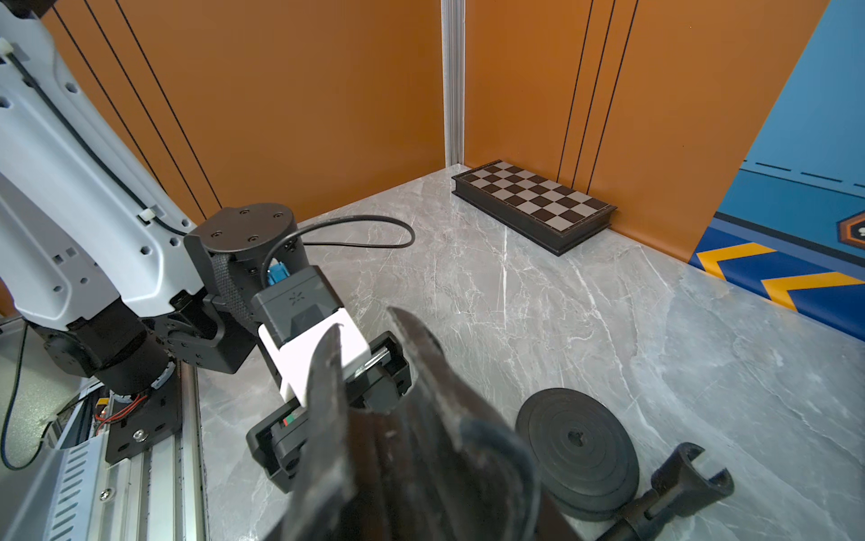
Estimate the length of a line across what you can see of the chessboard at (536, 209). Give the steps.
True size ≈ 32.5 cm
Edges: (454, 175), (594, 234)
Size in pixels = √((594 − 454)² + (234 − 175)²) = 152 px
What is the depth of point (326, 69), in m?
0.634
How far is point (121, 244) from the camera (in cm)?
20.3
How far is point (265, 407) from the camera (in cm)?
36.7
